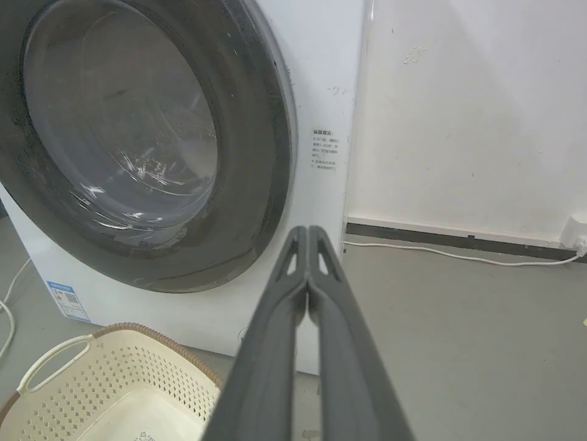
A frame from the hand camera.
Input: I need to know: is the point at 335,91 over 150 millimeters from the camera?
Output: Yes
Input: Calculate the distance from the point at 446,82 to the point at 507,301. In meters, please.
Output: 0.590 meters
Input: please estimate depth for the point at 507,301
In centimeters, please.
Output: 76.6 centimeters
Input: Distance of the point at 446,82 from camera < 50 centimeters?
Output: No
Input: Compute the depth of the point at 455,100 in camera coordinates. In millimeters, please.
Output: 756 millimeters
